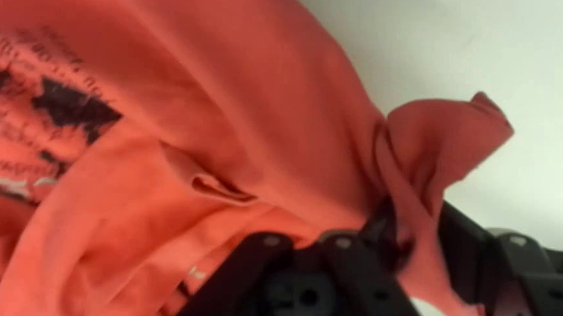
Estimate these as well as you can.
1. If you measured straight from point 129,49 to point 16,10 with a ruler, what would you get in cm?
roughly 4.5 centimetres
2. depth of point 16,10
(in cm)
Approximately 18.3 centimetres.
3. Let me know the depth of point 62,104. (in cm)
Close to 20.1 centimetres.
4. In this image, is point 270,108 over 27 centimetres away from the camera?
no
